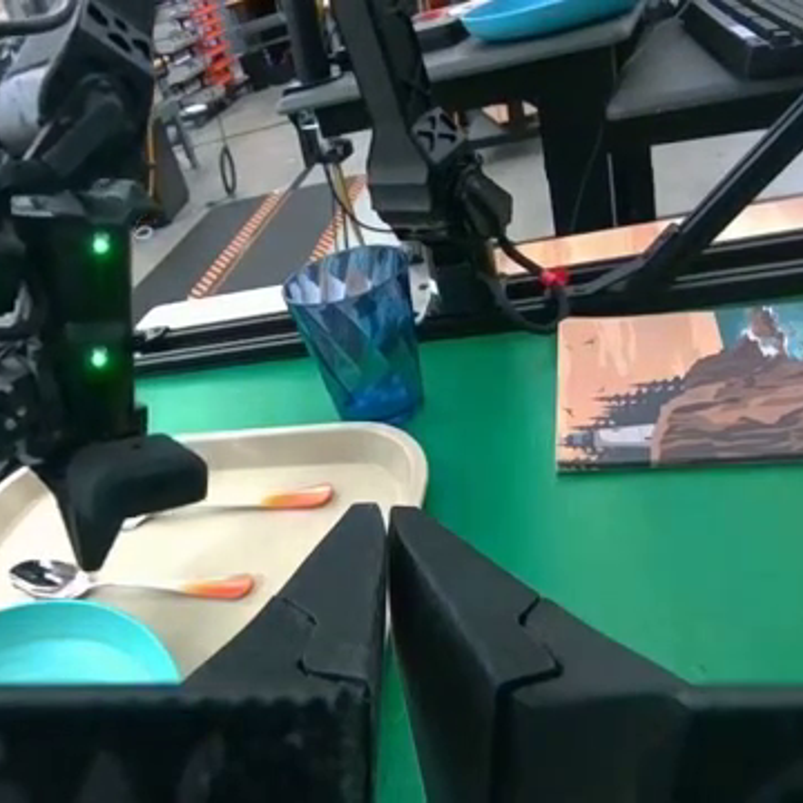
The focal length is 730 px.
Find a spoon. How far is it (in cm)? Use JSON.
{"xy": [43, 578], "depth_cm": 49.4}
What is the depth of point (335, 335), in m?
0.492
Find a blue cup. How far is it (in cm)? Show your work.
Position in the image: (355, 355)
Endpoints: (307, 343), (413, 330)
Span in the image = sqrt((413 - 307)^2 + (343 - 330)^2) = 107 px
Real span: about 7.5 cm
Depth = focal length * real span / span in the image = 730 * 7.5 / 107 = 51.2 cm
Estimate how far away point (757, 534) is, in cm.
35.9
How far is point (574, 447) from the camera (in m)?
0.444
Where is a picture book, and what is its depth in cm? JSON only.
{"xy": [801, 380], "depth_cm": 42.9}
